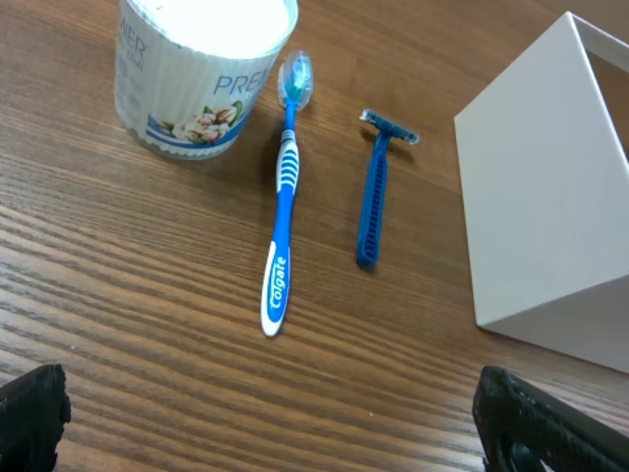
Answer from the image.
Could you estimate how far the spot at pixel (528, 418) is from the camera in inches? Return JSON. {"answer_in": 3.1}
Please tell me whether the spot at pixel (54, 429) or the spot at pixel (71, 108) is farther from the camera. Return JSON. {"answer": "spot at pixel (71, 108)"}
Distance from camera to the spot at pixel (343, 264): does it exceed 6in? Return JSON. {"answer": true}
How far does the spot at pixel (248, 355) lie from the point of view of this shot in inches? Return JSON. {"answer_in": 7.8}
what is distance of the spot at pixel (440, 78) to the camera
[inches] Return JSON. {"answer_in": 15.2}
